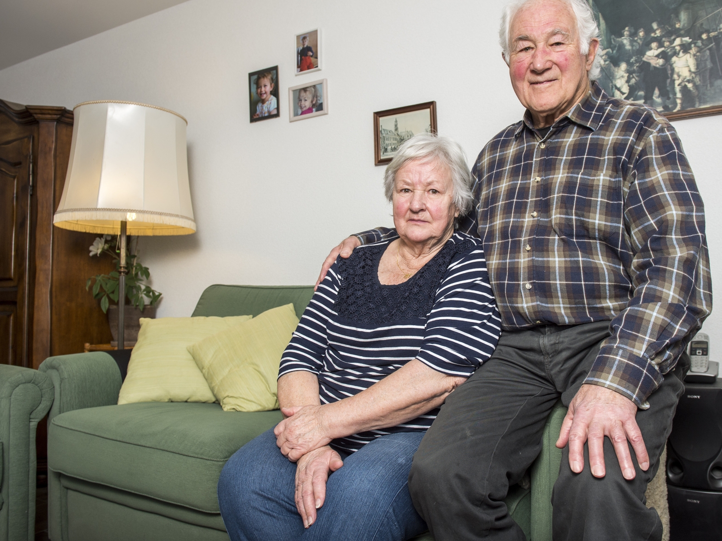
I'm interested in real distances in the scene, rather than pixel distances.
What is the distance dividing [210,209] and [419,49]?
1.34 m

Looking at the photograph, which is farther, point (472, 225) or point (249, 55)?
point (249, 55)

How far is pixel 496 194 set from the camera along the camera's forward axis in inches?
53.5

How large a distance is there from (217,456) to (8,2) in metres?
3.03

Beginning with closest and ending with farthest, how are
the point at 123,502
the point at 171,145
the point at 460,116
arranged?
the point at 123,502 → the point at 460,116 → the point at 171,145

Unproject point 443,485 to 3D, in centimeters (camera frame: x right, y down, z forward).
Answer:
(15, 38, 100)

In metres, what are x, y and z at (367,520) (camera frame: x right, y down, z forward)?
(0.01, 0.45, 1.03)

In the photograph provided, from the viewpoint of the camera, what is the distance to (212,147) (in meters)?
2.96

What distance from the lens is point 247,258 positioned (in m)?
2.81

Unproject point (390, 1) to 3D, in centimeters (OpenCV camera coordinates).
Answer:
(13, -115, 241)

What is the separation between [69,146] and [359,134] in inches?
61.9

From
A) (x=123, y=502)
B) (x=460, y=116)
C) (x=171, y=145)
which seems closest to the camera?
(x=123, y=502)

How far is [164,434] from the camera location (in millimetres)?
1572

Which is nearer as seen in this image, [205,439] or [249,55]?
[205,439]

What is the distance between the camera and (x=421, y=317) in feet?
4.21

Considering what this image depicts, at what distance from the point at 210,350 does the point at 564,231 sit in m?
1.28

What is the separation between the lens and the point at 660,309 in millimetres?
987

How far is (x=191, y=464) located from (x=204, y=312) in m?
1.02

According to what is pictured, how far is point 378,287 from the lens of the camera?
4.56 feet

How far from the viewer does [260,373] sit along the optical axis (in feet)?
6.18

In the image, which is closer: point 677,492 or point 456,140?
point 677,492

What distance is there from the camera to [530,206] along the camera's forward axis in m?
1.26

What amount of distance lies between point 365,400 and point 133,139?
1.91 m
